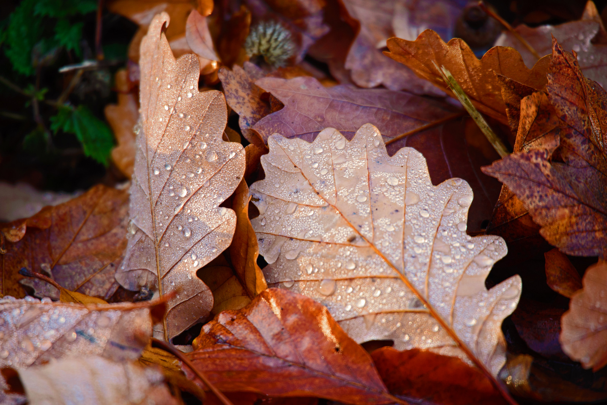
Edge to edge, how wide is the spiky seed pod at <270, 43>?
Approx. 2.1 centimeters
How long is the thin stick at <472, 111> in reality?
Approx. 3.9 centimeters
Quick question, how long is the pale beige leaf at <179, 182>?
Approx. 10.0 centimeters
Of the two, the green plant leaf at <85, 131> and the pale beige leaf at <179, 182>, which one is farther back?
The green plant leaf
Can you tell me whether the thin stick at <472, 111> or the spiky seed pod at <270, 43> is closer to the camera?
The thin stick
